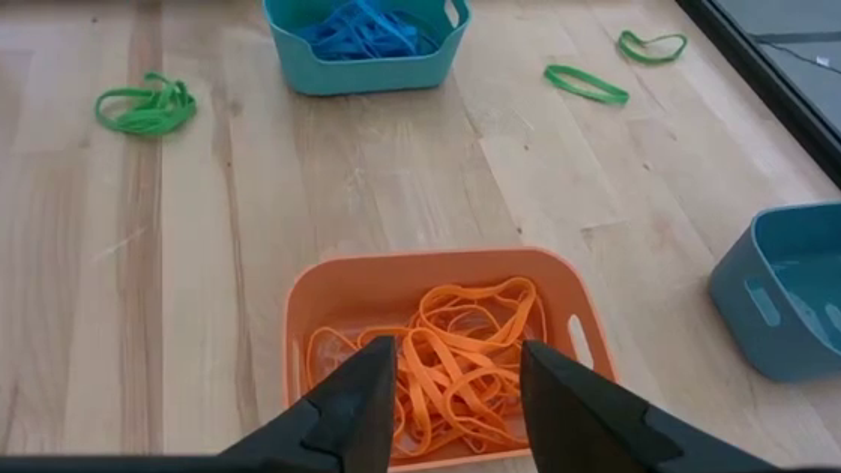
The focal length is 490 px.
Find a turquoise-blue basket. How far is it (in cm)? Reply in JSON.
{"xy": [802, 277], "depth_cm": 35.1}
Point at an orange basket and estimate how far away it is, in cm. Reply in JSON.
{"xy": [356, 293], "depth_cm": 26.4}
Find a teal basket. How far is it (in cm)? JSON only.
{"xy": [319, 77], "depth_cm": 36.7}
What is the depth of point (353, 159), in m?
0.359
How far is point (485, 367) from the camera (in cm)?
24.6
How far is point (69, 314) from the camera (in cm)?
27.3
